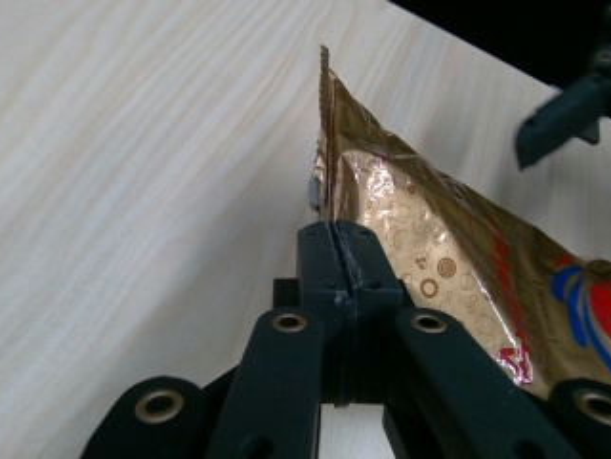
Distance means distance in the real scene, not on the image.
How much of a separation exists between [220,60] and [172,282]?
0.125 m

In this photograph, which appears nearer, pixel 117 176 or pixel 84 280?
pixel 84 280

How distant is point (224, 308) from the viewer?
5.99 inches

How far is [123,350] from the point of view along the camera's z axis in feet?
0.444

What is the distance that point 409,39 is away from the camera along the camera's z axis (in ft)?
0.900

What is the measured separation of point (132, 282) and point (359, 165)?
0.090 meters

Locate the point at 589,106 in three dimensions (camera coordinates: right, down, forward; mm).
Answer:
(110, -48, 162)

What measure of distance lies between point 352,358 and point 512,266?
0.322ft

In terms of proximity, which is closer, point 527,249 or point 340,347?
point 340,347

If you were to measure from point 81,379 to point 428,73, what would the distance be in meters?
0.246

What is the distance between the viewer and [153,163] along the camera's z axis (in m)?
0.174

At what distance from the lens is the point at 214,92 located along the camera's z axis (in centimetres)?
20.3

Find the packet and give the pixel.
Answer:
[453,251]

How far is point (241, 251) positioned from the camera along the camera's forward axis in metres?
0.166

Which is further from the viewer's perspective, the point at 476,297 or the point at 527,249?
the point at 527,249

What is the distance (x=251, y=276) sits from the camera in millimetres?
162

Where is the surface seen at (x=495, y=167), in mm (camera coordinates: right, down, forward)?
(107, -35, 235)

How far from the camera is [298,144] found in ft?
0.664
